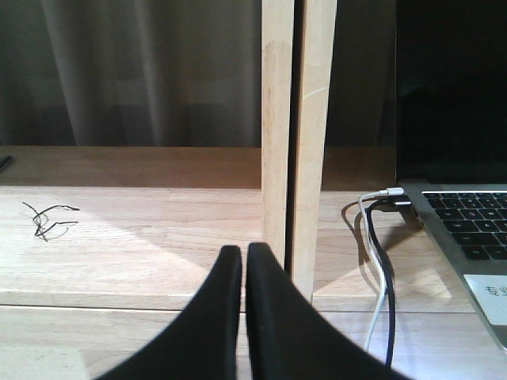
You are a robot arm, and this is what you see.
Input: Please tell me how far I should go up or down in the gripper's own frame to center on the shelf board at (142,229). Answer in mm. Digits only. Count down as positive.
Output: 132
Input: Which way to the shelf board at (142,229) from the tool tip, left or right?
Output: left
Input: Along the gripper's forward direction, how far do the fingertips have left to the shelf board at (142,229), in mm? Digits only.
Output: 258
